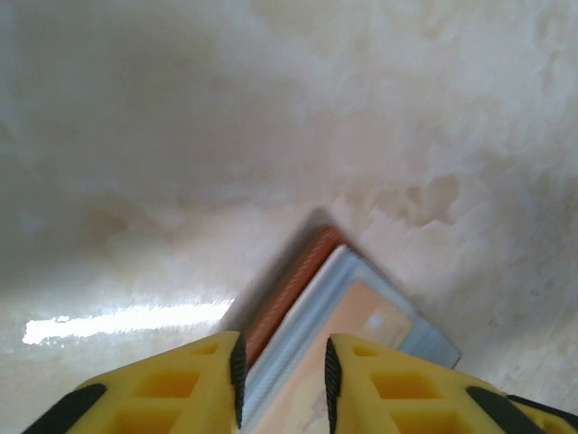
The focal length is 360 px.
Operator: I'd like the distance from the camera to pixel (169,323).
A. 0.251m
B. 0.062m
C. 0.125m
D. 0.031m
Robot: C.
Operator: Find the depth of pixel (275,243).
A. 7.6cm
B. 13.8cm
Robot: B.
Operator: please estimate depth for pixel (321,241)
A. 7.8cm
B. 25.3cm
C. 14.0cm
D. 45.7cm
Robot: C.
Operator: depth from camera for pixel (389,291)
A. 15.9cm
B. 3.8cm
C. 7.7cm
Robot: A.
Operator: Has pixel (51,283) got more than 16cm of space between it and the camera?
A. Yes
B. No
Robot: B.
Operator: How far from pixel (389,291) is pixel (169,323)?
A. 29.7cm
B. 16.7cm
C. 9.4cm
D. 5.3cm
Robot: C.
